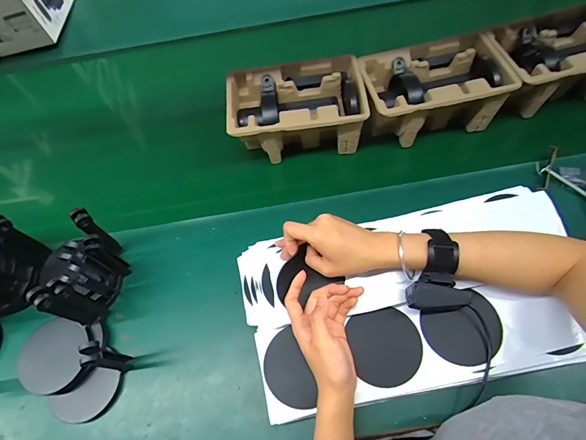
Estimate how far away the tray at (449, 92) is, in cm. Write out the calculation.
Endpoints: (370, 115), (521, 83)
Actual span ≈ 26.4 cm
Span in pixels = √((521 - 370)² + (115 - 83)²) = 154 px
Focal length ≈ 350 px
Distance from the camera = focal length × actual span / span in pixels = 350 × 26.4 / 154 = 60.0 cm
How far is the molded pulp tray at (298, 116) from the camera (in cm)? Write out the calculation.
Endpoints: (226, 109), (369, 109)
Actual span ≈ 25.0 cm
Span in pixels = 369 - 226 = 143 px
Distance from the camera = focal length × actual span / span in pixels = 350 × 25.0 / 143 = 61.2 cm
